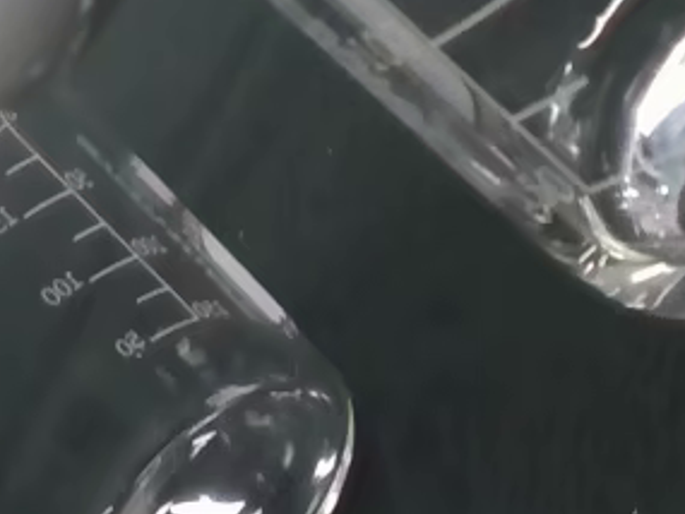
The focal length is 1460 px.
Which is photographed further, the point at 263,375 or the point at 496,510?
the point at 263,375

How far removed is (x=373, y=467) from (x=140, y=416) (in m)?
0.054

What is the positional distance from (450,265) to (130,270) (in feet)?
0.183

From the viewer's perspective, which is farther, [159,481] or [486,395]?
[159,481]

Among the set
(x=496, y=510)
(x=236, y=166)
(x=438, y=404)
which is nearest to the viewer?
(x=496, y=510)

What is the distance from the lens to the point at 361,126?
318mm

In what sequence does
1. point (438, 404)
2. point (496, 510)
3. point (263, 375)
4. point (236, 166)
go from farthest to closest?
point (236, 166)
point (263, 375)
point (438, 404)
point (496, 510)

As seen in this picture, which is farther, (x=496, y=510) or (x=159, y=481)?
(x=159, y=481)

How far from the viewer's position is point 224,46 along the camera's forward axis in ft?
1.330

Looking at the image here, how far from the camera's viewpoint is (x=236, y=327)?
0.835ft

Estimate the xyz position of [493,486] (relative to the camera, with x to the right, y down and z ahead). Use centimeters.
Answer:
(2.1, 3.3, 21.0)

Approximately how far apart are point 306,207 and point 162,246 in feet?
0.213

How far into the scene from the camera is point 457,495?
21.3cm

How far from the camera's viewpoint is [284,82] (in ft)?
1.186

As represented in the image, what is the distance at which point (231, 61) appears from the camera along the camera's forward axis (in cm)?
39.4

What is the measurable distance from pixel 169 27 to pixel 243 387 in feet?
0.694

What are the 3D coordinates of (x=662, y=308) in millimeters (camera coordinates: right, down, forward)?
(46, 7, 213)

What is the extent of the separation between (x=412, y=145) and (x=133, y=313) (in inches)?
2.81

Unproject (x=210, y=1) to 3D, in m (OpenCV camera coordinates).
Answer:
(-0.040, -0.078, 0.441)

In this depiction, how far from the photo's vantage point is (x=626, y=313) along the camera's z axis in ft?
0.720

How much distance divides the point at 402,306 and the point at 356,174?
0.054 meters

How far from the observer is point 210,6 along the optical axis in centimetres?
43.7

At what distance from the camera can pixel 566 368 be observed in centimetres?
21.8
